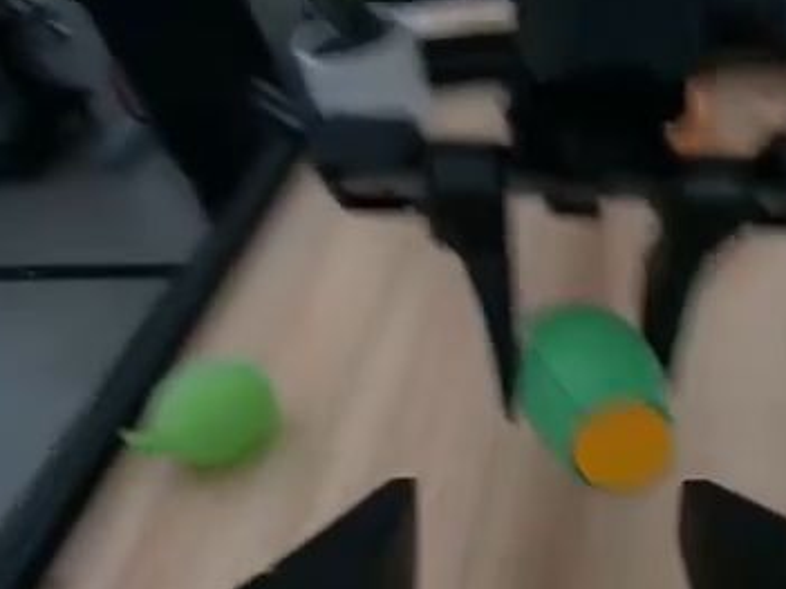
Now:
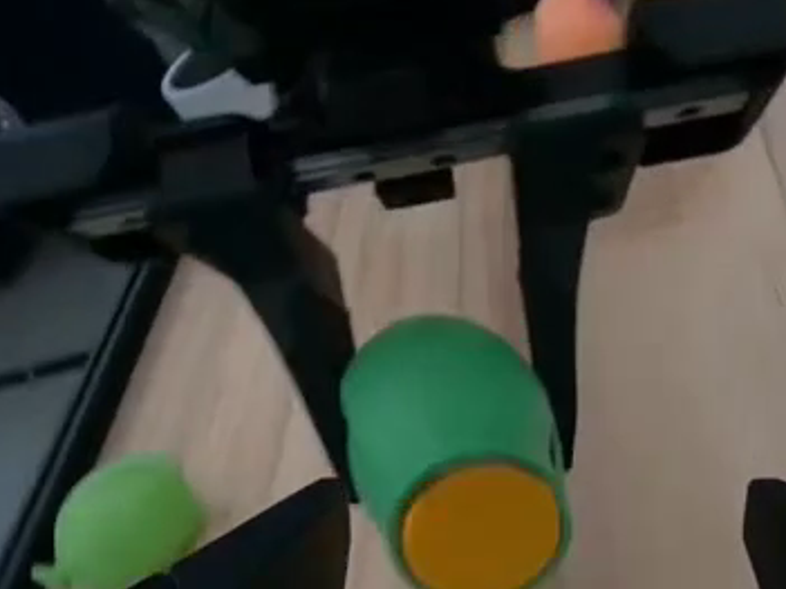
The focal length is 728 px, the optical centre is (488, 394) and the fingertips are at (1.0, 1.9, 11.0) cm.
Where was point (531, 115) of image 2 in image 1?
[685, 185]
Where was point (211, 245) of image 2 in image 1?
[451, 219]
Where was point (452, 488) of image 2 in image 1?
[616, 423]
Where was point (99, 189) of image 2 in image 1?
[383, 165]
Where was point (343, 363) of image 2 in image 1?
[510, 328]
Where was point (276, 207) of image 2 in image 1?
[501, 203]
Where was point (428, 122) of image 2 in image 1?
[604, 168]
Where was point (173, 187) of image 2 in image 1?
[441, 176]
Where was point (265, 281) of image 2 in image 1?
[484, 251]
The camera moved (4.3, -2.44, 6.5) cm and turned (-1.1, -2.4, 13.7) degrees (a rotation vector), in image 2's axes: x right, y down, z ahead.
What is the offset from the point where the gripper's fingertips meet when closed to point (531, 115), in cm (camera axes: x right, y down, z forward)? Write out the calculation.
Match in image 1: (685, 185)
Lens distortion: small
With the camera's turn undone = (685, 185) rotated by (1.1, 2.4, -13.7) degrees = (661, 122)
Shift in x = 661 − 531 = 130 px
Pixels from centre = 661 − 488 = 173 px
Depth = (focal length × move right − pixels from centre × move ahead) / shift = (728 × 4.3 − 173 × 6.5) / 130 = (3130.4 − 1124.5) / 130 = 2005.9 / 130 = 15.4 cm
Right of the camera = (x − centre x) × depth / focal length = (531 − 488) × 15.4 / 728 = 0.9 cm
Down from the camera = (y − centre y) × depth / focal length = (115 − 394) × 15.4 / 728 = -5.9 cm
Offset = (right, down, depth) − fingertips = (0.9, -5.9, 15.4) − (1.0, 1.9, 11.0) = (-0.1, -7.8, 4.4) cm
Between the fingers? no
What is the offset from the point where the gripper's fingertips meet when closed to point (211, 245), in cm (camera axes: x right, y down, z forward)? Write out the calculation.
Match in image 1: (451, 219)
Lens distortion: small
With the camera's turn undone = (451, 219) rotated by (1.1, 2.4, -13.7) degrees = (439, 215)
Shift in x = 439 − 211 = 228 px
Pixels from centre = 439 − 488 = -49 px
Depth = (focal length × move right − pixels from centre × move ahead) / shift = (728 × 4.3 − (-49) × 6.5) / 228 = (3130.4 − (-318.5)) / 228 = 3448.9 / 228 = 15.1 cm
Right of the camera = (x − centre x) × depth / focal length = (211 − 488) × 15.1 / 728 = -5.7 cm
Down from the camera = (y − centre y) × depth / focal length = (245 − 394) × 15.1 / 728 = -3.1 cm
Offset = (right, down, depth) − fingertips = (-5.7, -3.1, 15.1) − (1.0, 1.9, 11.0) = (-6.7, -5.0, 4.1) cm
Between the fingers? no
